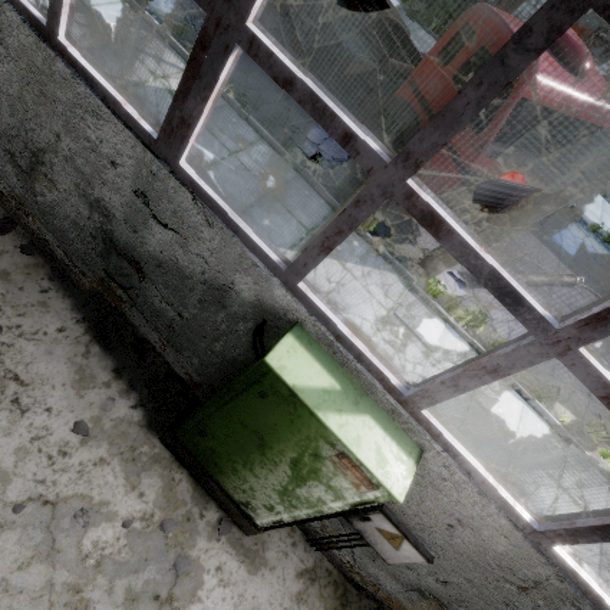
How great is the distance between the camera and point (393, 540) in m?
4.50

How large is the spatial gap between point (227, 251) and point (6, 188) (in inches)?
129

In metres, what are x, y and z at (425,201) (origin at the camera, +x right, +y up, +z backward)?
(0.66, 0.59, -2.64)

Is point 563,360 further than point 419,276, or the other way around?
point 419,276

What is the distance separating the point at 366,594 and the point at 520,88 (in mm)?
6793

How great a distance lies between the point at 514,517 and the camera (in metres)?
3.67

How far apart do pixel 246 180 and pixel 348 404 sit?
548 centimetres

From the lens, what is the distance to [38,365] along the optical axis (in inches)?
184

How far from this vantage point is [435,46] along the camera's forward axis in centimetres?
769

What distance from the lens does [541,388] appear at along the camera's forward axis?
923 centimetres

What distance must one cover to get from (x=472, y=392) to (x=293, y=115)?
650cm

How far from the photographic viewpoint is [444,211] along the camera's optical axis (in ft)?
8.80

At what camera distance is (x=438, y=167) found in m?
7.73

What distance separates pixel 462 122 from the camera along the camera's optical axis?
2321 millimetres

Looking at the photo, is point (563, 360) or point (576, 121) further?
point (576, 121)

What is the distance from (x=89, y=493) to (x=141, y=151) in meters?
3.34

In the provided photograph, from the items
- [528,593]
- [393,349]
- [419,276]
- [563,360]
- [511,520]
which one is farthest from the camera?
[419,276]

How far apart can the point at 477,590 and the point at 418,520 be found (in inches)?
31.1

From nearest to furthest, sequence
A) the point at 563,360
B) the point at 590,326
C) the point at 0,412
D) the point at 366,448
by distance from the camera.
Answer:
the point at 590,326
the point at 563,360
the point at 366,448
the point at 0,412

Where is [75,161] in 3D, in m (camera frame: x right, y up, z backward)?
(-2.15, 1.34, -3.97)

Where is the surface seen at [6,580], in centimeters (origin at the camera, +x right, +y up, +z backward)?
(-257, -235, -383)

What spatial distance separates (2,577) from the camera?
3.82 meters

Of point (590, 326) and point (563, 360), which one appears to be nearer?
point (590, 326)
